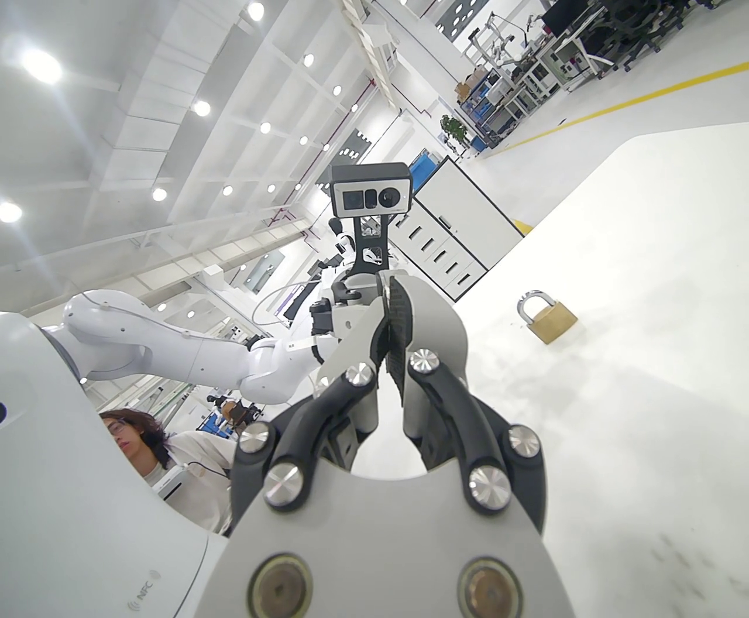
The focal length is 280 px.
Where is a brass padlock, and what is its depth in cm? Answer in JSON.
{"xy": [555, 318], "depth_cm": 30.8}
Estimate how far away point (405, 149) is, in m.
6.023
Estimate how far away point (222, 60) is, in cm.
292.8
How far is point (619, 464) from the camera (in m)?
0.185
